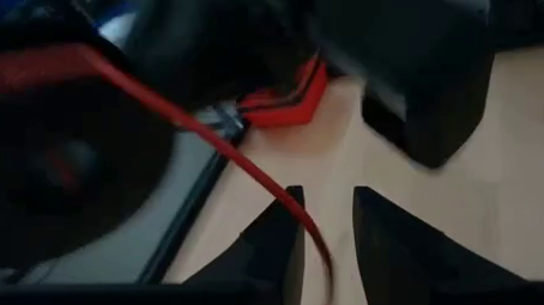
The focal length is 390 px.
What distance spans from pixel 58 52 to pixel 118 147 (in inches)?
1.19

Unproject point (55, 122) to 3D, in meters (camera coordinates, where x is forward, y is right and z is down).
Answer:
(0.106, -0.057, -0.008)

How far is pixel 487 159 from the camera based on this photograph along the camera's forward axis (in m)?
0.355

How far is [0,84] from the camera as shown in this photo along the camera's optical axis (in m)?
0.101

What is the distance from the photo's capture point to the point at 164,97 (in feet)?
0.433

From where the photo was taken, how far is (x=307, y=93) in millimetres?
508

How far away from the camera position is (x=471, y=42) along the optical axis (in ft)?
0.242

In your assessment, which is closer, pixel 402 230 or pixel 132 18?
pixel 402 230

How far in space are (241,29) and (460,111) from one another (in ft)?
0.232

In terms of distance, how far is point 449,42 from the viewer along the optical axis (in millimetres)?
73

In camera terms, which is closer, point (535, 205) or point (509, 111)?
point (535, 205)

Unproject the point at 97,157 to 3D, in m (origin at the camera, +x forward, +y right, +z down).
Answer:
(0.113, -0.049, 0.001)

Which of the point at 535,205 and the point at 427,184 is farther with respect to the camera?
the point at 427,184

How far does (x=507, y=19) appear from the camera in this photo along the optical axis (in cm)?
41.9

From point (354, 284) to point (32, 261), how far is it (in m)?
0.274

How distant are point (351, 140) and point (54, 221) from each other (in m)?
0.384

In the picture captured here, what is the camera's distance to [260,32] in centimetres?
12.2
